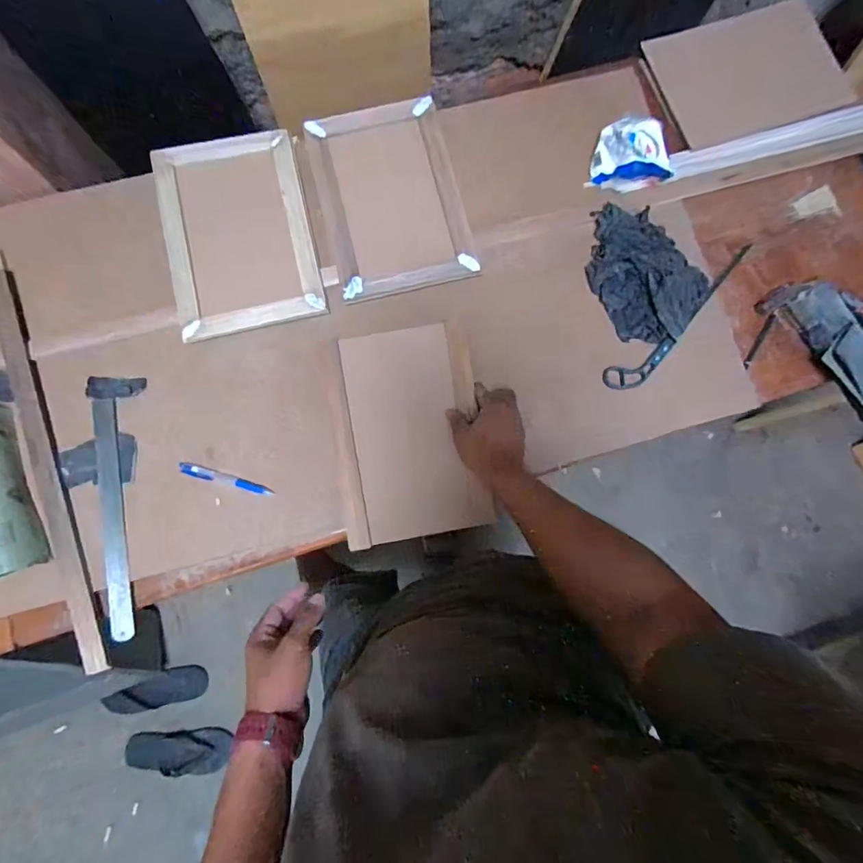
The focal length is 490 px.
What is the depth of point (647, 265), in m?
0.693
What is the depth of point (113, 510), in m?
0.664
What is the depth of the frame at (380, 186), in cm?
73.5
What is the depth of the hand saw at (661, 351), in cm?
72.0
